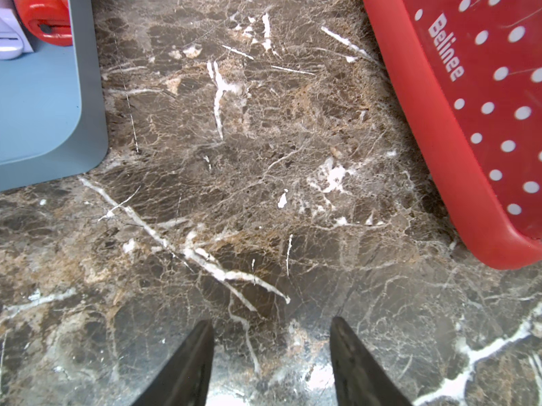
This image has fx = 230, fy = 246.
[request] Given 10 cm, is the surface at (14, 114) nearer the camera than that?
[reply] no
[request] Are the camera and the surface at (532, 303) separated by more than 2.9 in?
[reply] yes
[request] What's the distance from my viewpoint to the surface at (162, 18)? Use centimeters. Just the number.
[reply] 20.5
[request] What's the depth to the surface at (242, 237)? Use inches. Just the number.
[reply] 6.6
